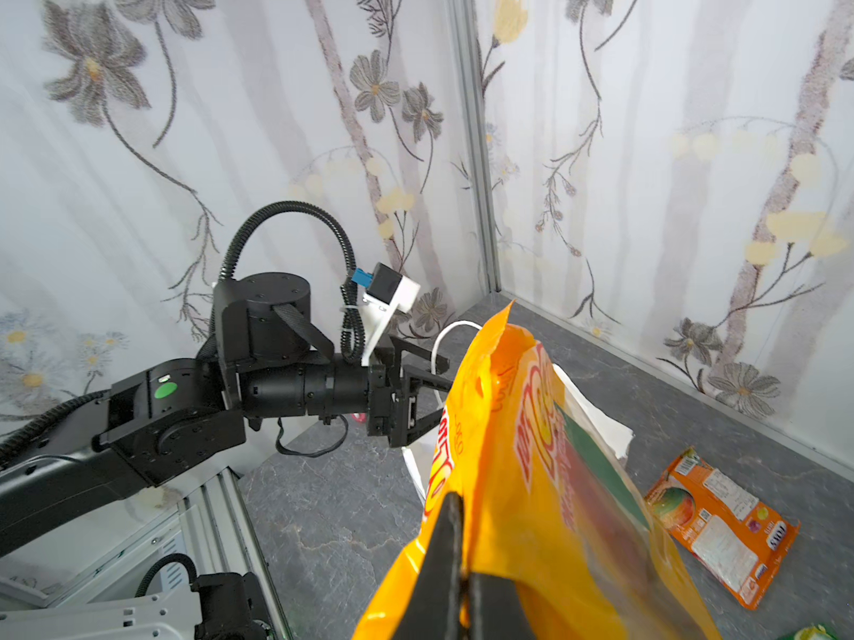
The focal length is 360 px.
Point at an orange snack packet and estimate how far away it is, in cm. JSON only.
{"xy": [733, 532], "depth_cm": 48.9}
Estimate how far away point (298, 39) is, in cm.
53.7
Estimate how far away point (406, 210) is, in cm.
77.4
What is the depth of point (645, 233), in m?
0.650
